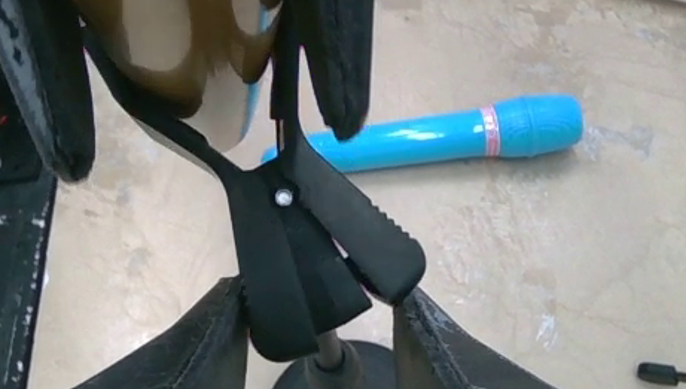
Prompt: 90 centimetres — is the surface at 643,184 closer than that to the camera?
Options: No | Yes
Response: Yes

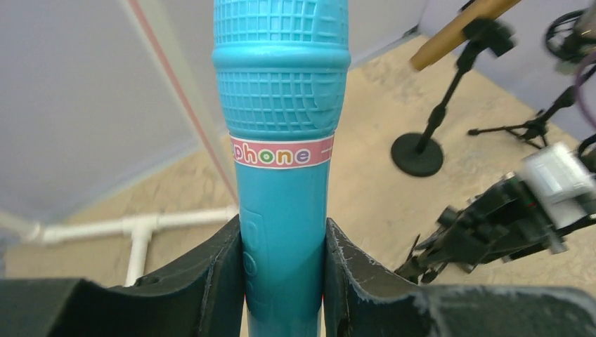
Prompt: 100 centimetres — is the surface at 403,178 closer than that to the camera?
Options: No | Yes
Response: Yes

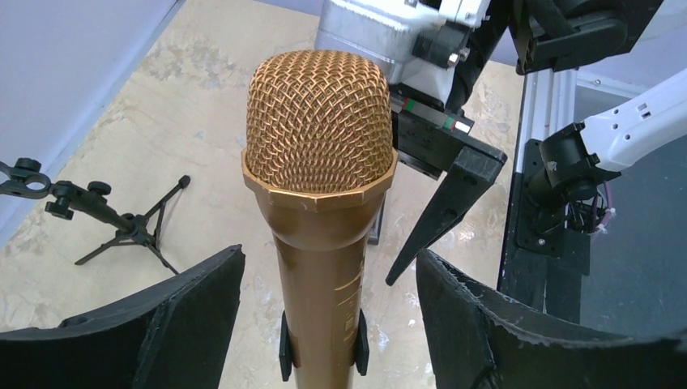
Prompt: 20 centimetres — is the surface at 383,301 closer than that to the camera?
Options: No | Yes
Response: No

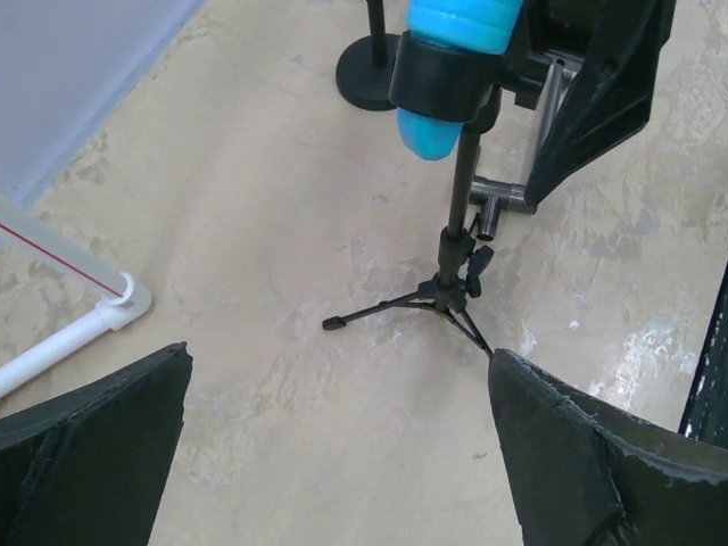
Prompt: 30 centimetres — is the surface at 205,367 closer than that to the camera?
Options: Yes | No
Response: No

